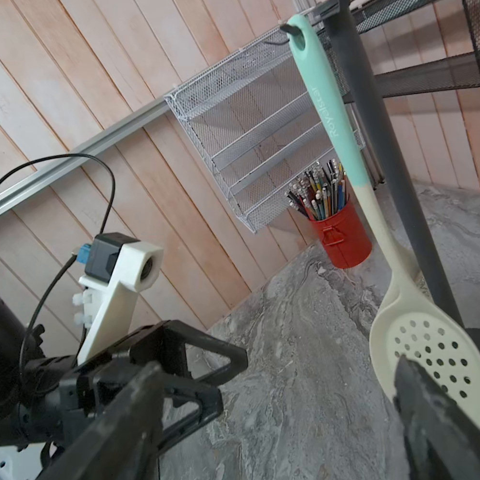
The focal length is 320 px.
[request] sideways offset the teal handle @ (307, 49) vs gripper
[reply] Right 0.5 inches.
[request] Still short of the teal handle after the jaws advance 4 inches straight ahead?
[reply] Yes.
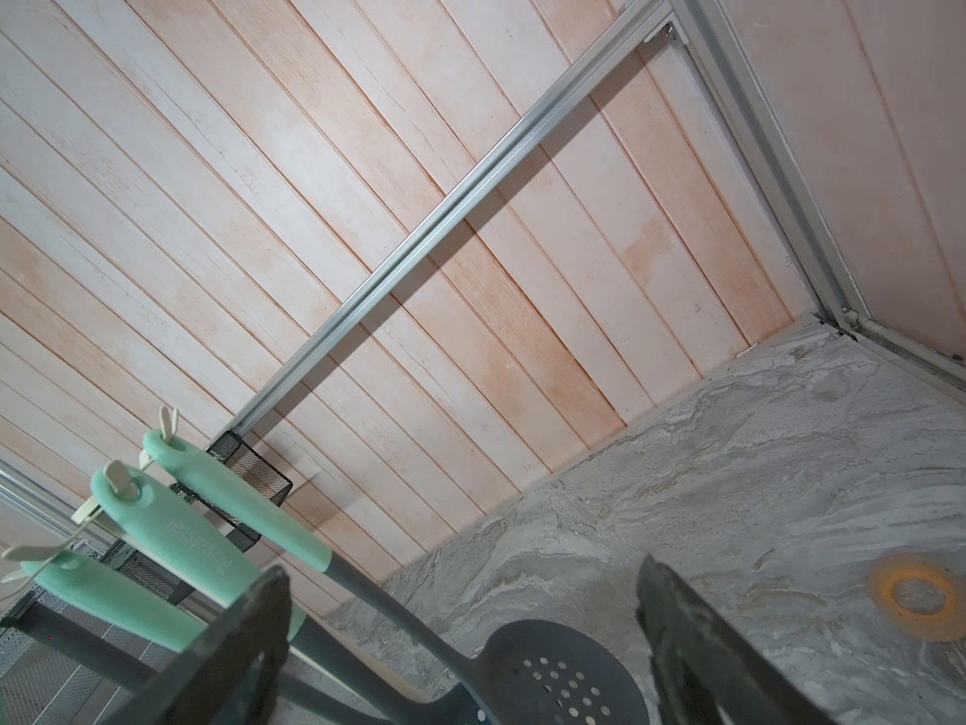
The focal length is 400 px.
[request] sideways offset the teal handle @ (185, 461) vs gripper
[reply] Left 5.5 inches.
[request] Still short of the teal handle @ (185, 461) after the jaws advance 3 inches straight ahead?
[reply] Yes.
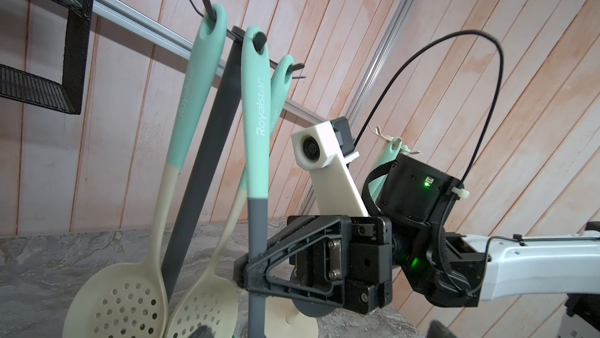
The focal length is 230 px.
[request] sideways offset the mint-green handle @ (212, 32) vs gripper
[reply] Left 2.7 inches.
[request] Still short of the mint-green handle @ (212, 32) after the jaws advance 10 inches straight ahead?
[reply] No.
